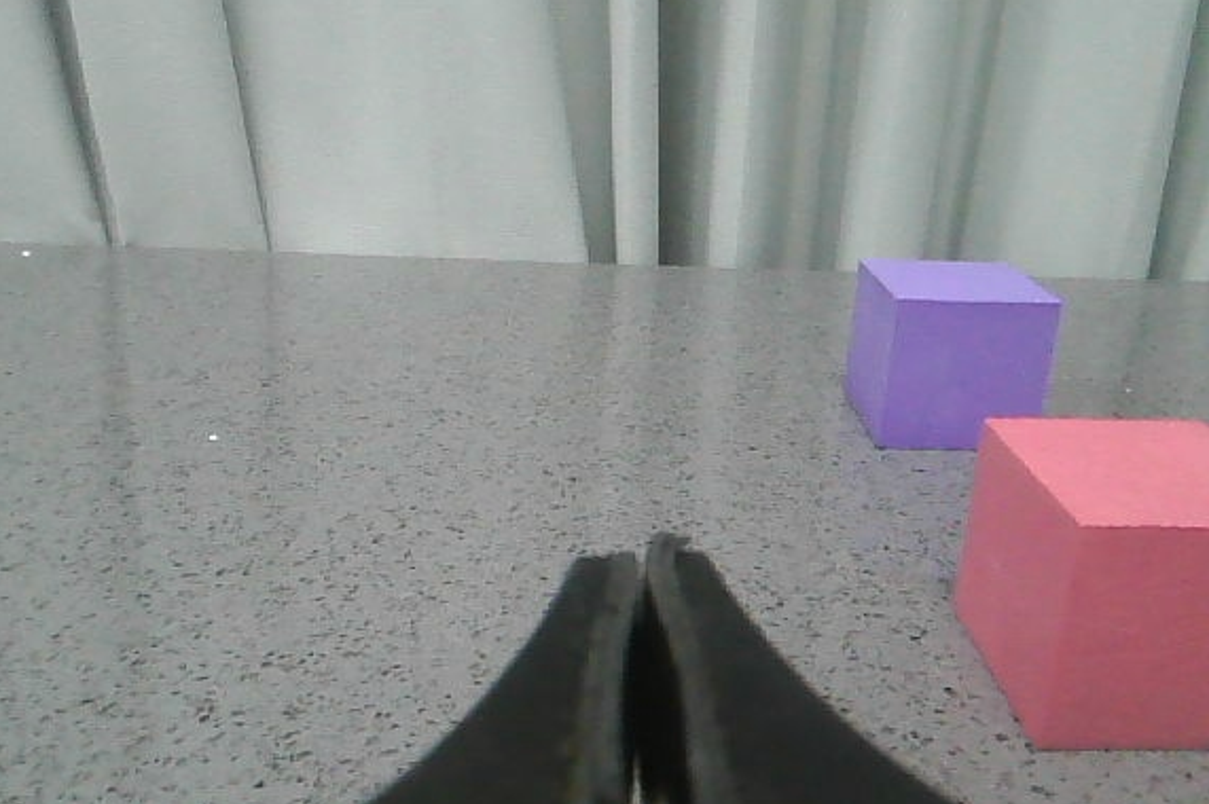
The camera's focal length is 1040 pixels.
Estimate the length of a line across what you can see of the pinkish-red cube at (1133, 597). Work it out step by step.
Physical size ≈ 8.1 cm
Opposite edges: (1133, 422), (1133, 747)
Size in the image = 747 - 422 = 325 px
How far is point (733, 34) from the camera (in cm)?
61.2
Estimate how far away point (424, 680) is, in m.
0.260
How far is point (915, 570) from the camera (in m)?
0.317
